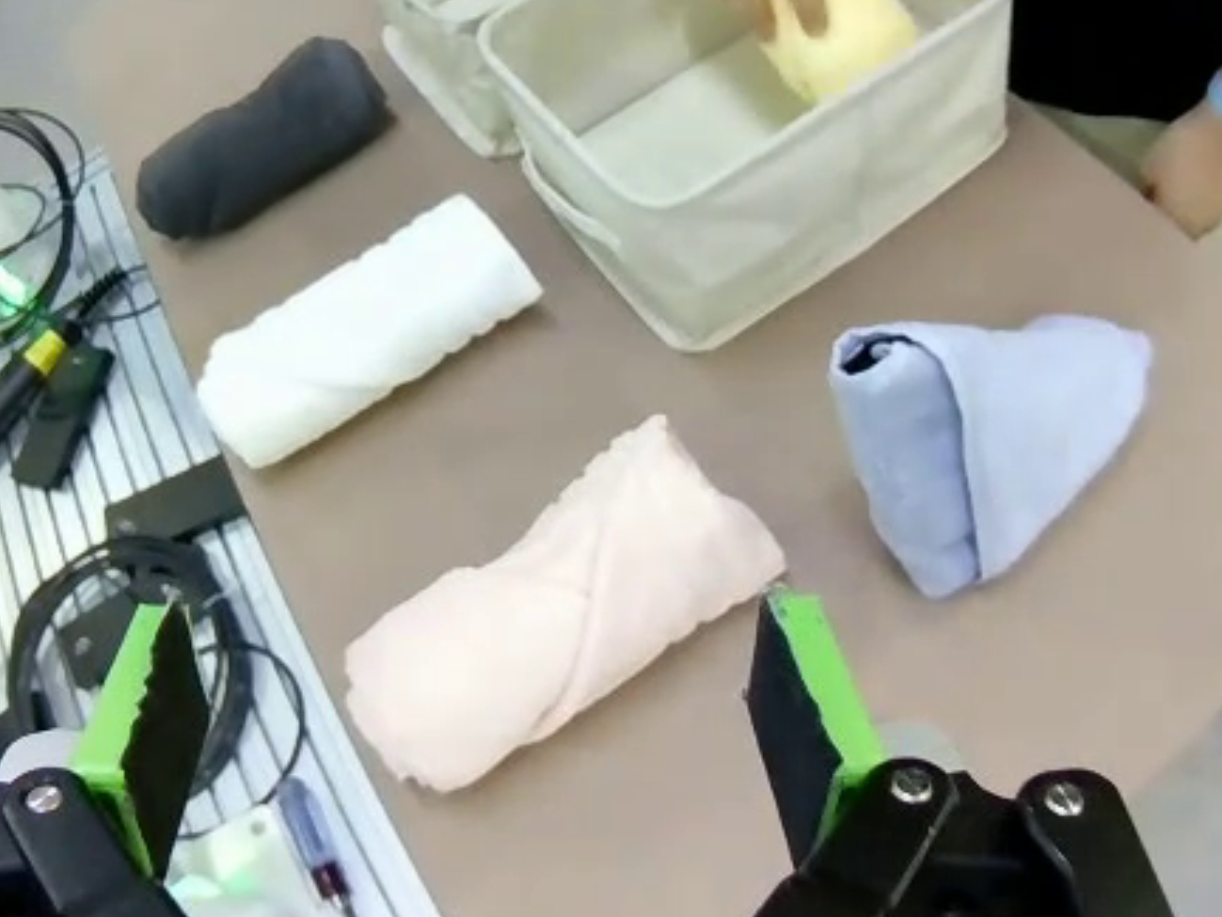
the pink towel at (x=571, y=593) → the yellow towel at (x=839, y=29) length (cm): 35.7
the bin at (x=769, y=184) camera depth (cm): 52.4
the pink towel at (x=571, y=593) span (cm): 21.1
the yellow towel at (x=839, y=29) vs the pink towel at (x=571, y=593) nearer camera: pink towel
